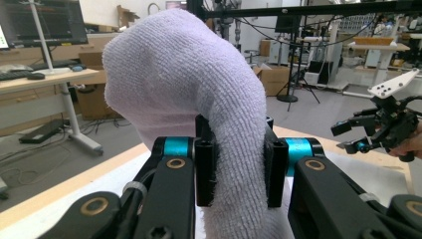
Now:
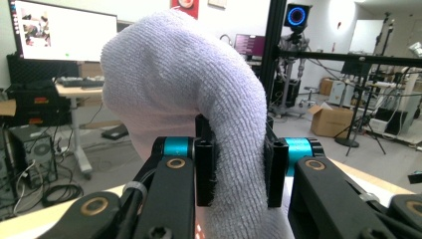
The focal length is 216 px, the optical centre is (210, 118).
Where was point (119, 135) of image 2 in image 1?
[44, 137]
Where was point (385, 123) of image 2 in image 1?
[317, 75]
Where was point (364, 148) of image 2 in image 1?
[302, 101]
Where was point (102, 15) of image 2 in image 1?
out of view
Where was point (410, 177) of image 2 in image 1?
[333, 129]
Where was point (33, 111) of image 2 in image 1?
out of view
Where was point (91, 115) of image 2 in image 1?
out of view
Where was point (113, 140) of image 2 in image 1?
[37, 144]
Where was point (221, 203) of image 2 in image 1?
moved
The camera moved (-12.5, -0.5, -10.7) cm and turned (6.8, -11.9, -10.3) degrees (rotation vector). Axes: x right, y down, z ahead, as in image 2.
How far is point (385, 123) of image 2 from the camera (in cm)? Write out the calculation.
Same point in image 1: (317, 75)
Lens distortion: small
With the camera's turn undone = (317, 75) rotated by (-6.8, 11.9, 10.3) degrees = (383, 124)
Shift in x = 383 - 385 = -2 px, too small to triangulate
Depth ~ 290.6 cm
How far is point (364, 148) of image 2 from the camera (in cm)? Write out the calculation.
Same point in image 1: (302, 101)
Lens distortion: small
With the camera's turn undone = (302, 101) rotated by (-6.8, 11.9, 10.3) degrees = (361, 149)
Shift in x = 361 - 364 = -3 px, too small to triangulate
Depth ~ 252.2 cm
